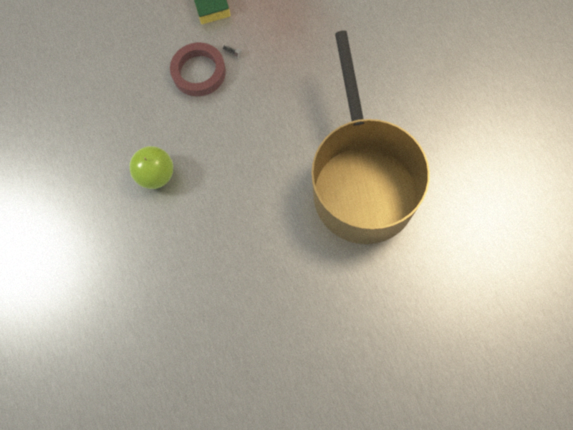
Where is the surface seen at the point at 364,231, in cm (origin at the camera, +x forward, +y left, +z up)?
(98.8, -13.2, -2.8)

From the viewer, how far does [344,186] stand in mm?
1106

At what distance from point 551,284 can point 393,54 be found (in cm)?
53.8

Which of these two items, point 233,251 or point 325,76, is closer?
point 233,251

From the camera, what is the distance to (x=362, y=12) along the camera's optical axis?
48.11 inches

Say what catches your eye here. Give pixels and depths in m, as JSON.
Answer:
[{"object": "pot", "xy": [367, 171], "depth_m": 1.113}]

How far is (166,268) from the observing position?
1079 mm

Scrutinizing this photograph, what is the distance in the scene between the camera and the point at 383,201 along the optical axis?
109.5 centimetres

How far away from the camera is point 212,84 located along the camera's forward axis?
3.807 feet

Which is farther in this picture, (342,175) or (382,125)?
(342,175)

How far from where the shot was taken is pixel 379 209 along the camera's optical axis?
1090 millimetres

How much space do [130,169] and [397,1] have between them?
65.3cm

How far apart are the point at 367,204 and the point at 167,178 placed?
37.5 cm

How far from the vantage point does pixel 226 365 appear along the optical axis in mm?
1022

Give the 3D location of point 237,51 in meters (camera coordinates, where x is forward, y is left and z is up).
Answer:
(1.189, 0.100, 0.331)

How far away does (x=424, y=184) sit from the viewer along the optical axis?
1.013 meters

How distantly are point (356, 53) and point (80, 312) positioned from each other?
2.411ft

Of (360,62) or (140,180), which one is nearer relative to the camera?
(140,180)
